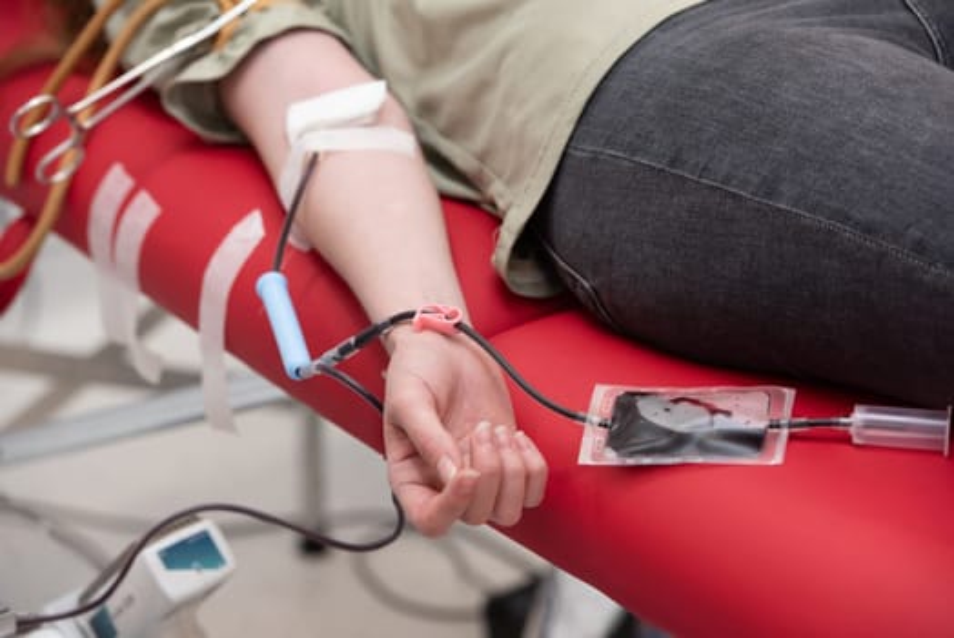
How far into the scene is the medical tape on arm at <337, 132>, counting from the camera? No need to be exact. Write numbers in words.

One hundred twenty-seven centimetres.

Looking at this photo, what's the depth of the surface at <840, 502>? No need to be exact. Write numbers in words.

One hundred one centimetres.

So how far away from us is the surface at <568, 97> in this picture? No need to be exact. Write numbers in words.

One hundred seventeen centimetres.

Does the surface at <568, 30> fall at a range of less than 230 centimetres from the camera? (Y/N)

Y.

